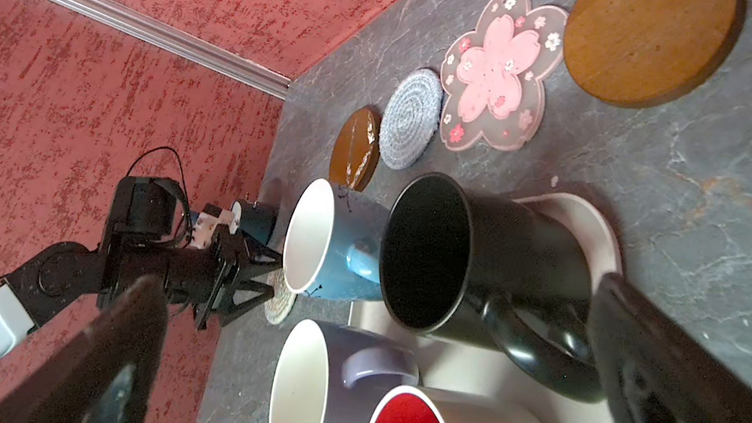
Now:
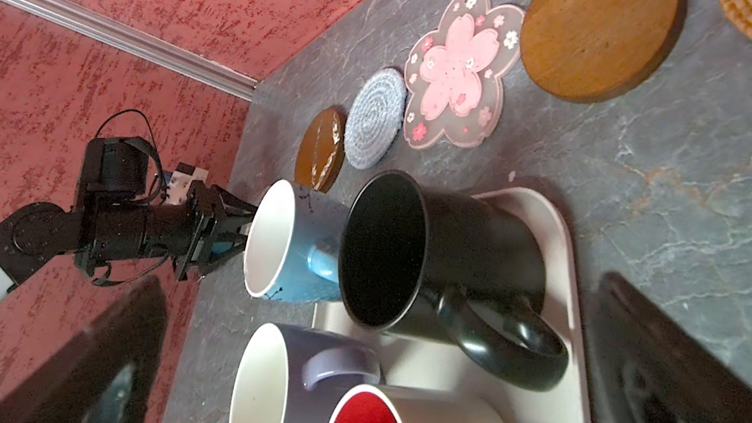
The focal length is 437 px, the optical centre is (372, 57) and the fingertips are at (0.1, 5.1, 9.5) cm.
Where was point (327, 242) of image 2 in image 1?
[365, 242]
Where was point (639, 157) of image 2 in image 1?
[693, 165]
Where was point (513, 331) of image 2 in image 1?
[559, 339]
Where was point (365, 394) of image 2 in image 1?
[407, 395]
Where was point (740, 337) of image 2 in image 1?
out of view
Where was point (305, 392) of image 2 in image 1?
[345, 390]
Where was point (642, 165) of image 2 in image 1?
[697, 174]
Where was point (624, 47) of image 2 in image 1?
[676, 51]
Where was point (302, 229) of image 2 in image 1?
[341, 228]
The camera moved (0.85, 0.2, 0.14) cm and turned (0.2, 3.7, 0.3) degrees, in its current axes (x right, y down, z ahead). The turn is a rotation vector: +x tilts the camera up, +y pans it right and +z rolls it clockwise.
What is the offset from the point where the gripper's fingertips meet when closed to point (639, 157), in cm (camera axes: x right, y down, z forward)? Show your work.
Same point in image 1: (693, 165)
Lens distortion: small
Without the rotation = (693, 165) rotated by (-0.2, -3.7, -0.3) degrees = (652, 160)
Shift in x = 652 - 639 = 13 px
Pixels from centre = 652 - 372 = 280 px
Depth = (focal length * move right - pixels from centre * move ahead) / shift = (437 * 0.85 - 280 * 0.14) / 13 = (371.45 - 39.2) / 13 = 332.25 / 13 = 25.6 cm
Right of the camera ~ 15.7 cm
Down from the camera ~ 5.5 cm
From the fingertips = (right, down, depth) - fingertips = (15.7, 5.5, 25.6) - (0.1, 5.1, 9.5) = (15.6, 0.4, 16.1) cm
Is that point where the fingertips would close? no
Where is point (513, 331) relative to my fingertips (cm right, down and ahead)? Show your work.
Same point in image 1: (559, 339)
Lens distortion: small
Without the rotation = (559, 339) rotated by (-0.2, -3.7, -0.3) degrees = (528, 333)
Shift in x = 528 - 513 = 15 px
Pixels from centre = 528 - 372 = 156 px
Depth = (focal length * move right - pixels from centre * move ahead) / shift = (437 * 0.85 - 156 * 0.14) / 15 = (371.45 - 21.84) / 15 = 349.61 / 15 = 23.3 cm
Right of the camera ~ 7.5 cm
Down from the camera ~ 13.6 cm
From the fingertips = (right, down, depth) - fingertips = (7.5, 13.6, 23.3) - (0.1, 5.1, 9.5) = (7.4, 8.5, 13.8) cm
Is that point where the fingertips would close? no
